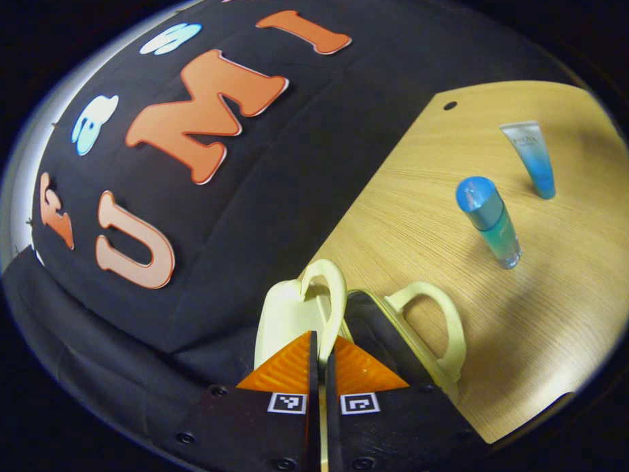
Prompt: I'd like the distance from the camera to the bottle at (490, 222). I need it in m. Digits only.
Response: 0.15

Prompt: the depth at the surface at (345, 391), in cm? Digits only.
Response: 7

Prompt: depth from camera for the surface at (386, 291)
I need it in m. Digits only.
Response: 0.38

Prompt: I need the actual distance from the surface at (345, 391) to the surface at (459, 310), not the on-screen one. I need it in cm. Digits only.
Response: 26

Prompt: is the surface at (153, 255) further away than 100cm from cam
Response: No

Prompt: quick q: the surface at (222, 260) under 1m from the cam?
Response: Yes

